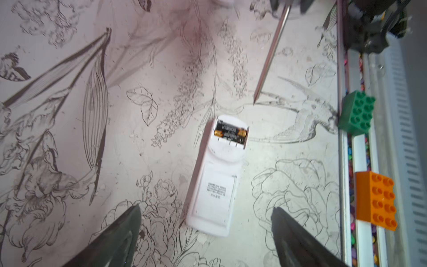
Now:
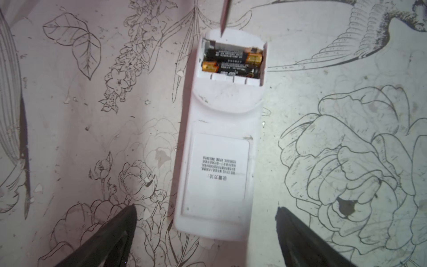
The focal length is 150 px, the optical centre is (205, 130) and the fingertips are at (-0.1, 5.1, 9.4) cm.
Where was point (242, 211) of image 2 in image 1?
[226, 218]
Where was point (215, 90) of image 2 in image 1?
[219, 147]
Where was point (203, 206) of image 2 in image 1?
[205, 211]
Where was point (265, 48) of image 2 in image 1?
[248, 129]
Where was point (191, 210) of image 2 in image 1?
[198, 213]
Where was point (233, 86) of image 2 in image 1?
[229, 146]
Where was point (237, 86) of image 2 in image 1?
[231, 147]
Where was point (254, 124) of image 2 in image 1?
[238, 169]
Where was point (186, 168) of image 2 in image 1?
[198, 187]
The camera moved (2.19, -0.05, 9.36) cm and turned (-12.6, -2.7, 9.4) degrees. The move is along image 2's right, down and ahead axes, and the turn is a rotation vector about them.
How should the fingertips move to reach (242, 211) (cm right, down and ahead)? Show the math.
Same point in image 1: (226, 218)
Lens distortion: small, but non-square pixels can throw off triangulation
Depth by eye ≈ 10.7 cm
Right of the camera ≈ 2.7 cm
Down from the camera ≈ 5.4 cm
From the fingertips = (right, down, depth) - fingertips = (2.7, 5.4, 10.7) - (-0.1, 5.1, 9.4) = (2.8, 0.3, 1.3) cm
Would the fingertips close on that exact spot? maybe
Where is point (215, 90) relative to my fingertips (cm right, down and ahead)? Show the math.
Same point in image 1: (219, 147)
Lens distortion: small, but non-square pixels can throw off triangulation
Depth by eye ≈ 11.2 cm
Right of the camera ≈ 0.8 cm
Down from the camera ≈ -2.8 cm
From the fingertips = (right, down, depth) - fingertips = (0.8, -2.8, 11.2) - (-0.1, 5.1, 9.4) = (0.9, -7.9, 1.8) cm
Would the fingertips close on that exact spot? no
